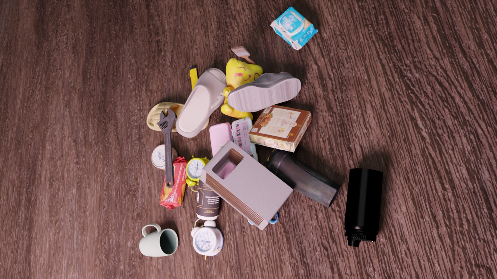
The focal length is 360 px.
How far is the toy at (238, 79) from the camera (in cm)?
116.5
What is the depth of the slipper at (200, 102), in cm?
117.6
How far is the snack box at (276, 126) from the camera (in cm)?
106.9
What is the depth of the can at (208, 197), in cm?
110.3
